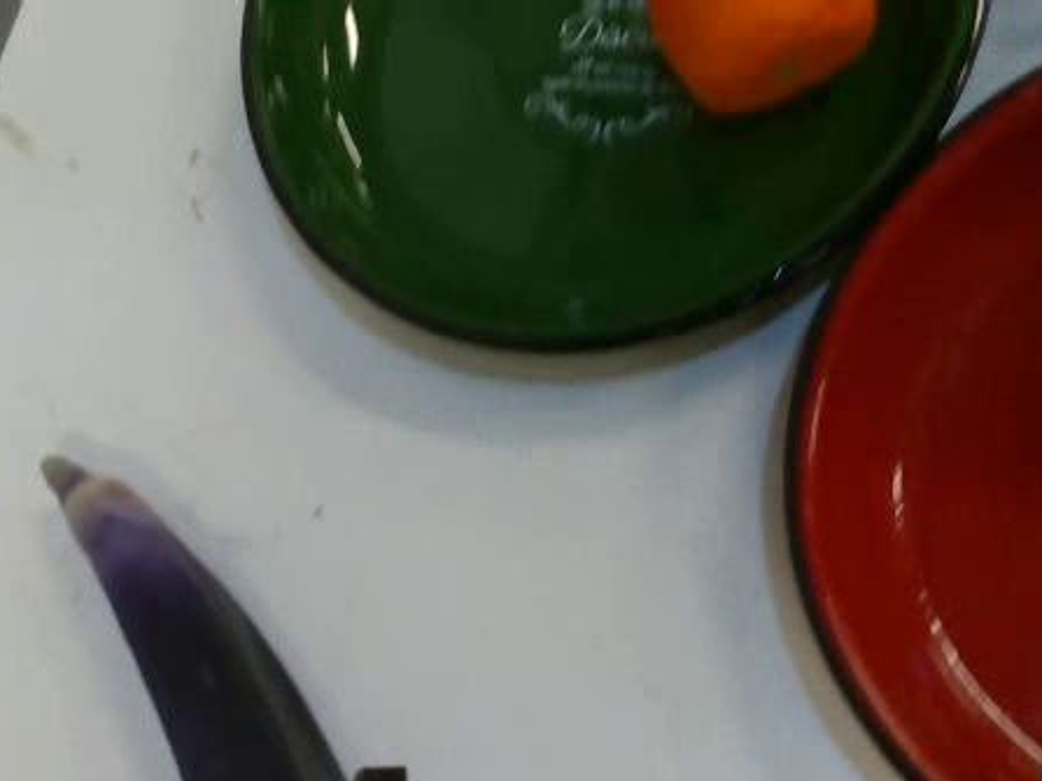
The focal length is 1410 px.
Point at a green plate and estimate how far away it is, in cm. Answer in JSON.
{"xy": [500, 164], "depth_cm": 45.1}
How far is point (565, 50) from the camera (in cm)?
45.3
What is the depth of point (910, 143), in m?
0.385
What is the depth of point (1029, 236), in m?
0.393
